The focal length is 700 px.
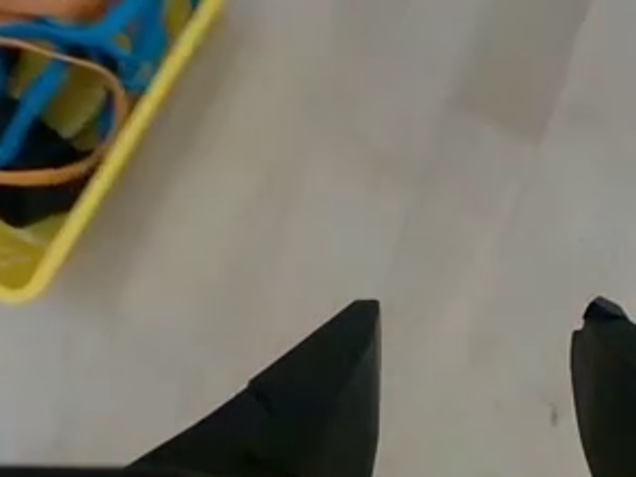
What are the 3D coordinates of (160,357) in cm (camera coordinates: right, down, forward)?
(-6.0, 4.6, 28.2)

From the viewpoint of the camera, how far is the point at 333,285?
11.51 inches

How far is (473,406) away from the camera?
11.54 inches

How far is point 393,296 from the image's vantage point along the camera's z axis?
294mm

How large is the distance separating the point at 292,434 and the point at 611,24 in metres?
0.316

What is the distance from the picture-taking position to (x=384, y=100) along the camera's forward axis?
30.3 cm

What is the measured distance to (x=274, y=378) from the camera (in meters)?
0.079

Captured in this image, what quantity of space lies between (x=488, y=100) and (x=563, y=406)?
0.140 meters

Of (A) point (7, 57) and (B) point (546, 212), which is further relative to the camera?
(B) point (546, 212)

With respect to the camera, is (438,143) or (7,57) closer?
(7,57)

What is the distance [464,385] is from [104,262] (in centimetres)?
15.4

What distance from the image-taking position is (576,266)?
0.305 m

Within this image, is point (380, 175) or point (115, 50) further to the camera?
point (380, 175)

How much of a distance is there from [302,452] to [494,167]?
260 millimetres

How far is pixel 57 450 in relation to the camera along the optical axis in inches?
10.82

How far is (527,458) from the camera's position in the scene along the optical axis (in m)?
0.293

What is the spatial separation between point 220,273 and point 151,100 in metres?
0.082

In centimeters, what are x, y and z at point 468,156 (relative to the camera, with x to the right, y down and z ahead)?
(6.8, -3.6, 30.4)

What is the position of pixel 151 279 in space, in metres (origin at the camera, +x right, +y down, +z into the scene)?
(-0.064, 0.016, 0.285)

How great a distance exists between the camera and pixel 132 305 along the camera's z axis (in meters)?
0.283

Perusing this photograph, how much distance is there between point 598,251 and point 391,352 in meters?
0.106
